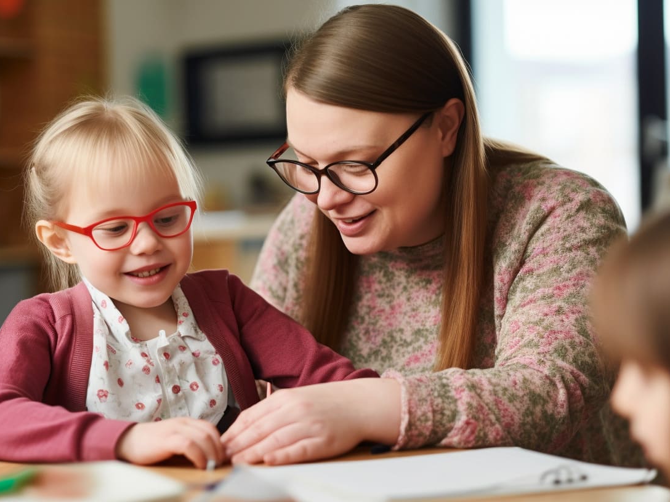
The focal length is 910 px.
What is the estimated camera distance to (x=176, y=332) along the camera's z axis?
1.18 meters

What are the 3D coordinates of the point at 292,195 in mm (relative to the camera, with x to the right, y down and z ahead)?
(-92, -120, 1953)

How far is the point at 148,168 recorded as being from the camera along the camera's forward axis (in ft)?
3.77

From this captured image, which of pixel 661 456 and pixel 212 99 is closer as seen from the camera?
pixel 661 456

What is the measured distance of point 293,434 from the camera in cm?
91

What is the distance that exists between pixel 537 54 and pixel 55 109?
257cm

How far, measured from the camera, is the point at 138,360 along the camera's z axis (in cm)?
113

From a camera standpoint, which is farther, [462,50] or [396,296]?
[462,50]

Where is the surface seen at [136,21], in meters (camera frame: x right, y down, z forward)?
(-1.17, -1.35, 5.33)

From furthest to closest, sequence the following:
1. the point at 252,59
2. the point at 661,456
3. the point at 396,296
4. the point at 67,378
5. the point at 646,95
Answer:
the point at 252,59
the point at 646,95
the point at 396,296
the point at 67,378
the point at 661,456

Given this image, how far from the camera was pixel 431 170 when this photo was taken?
1.33 m

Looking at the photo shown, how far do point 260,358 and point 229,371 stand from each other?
65 mm

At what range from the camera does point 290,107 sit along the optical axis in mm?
1321

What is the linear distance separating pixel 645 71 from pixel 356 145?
11.8ft

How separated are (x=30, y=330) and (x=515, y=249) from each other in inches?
26.3

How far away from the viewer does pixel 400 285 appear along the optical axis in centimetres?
150

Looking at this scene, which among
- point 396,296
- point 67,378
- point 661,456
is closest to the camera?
point 661,456

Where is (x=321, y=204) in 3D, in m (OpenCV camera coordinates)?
(-0.02, -0.07, 1.31)

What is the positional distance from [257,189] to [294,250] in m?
3.54

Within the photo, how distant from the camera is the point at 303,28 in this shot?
146 cm

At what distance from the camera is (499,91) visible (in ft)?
16.2

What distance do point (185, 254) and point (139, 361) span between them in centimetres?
15

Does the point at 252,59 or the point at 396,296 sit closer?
the point at 396,296
